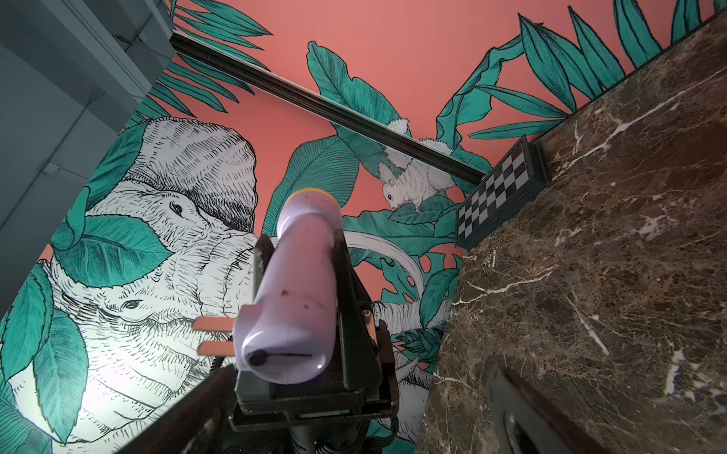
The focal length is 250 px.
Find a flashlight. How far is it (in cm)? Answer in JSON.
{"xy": [298, 283], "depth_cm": 10.8}
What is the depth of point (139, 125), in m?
0.657
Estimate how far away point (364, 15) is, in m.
0.488
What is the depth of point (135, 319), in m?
0.580
